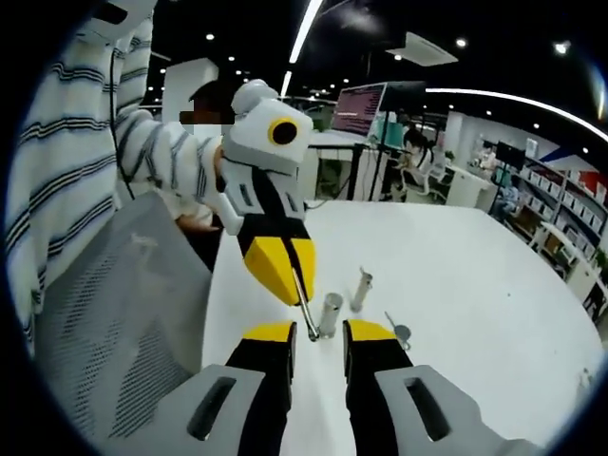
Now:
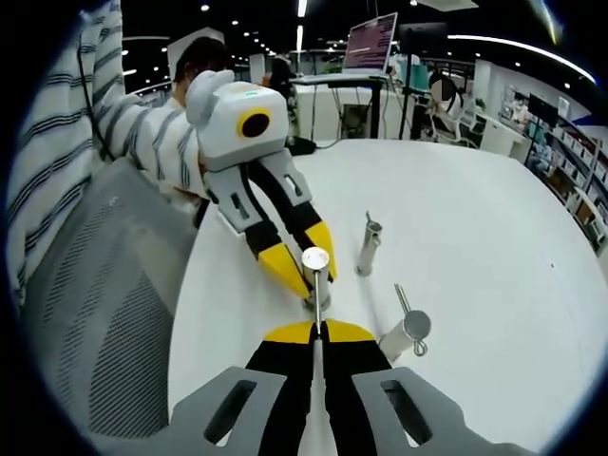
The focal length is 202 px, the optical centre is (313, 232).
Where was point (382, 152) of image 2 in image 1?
[364, 213]
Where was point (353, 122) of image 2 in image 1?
[329, 175]
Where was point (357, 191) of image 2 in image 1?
[344, 248]
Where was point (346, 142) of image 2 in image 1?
[331, 204]
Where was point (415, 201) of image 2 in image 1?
[390, 256]
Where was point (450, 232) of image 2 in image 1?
[418, 278]
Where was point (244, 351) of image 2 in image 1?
hidden
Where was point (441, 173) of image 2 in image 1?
[410, 231]
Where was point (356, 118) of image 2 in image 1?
[331, 171]
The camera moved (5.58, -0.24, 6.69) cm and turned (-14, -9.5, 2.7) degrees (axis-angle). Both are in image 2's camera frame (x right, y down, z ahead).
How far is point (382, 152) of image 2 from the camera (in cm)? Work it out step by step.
In image 1: (364, 213)
Lens distortion: too large to triangulate
Depth ≈ 41.9 cm
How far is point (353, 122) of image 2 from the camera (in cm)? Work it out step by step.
In image 1: (329, 175)
Lens distortion: too large to triangulate
Depth ≈ 187.8 cm
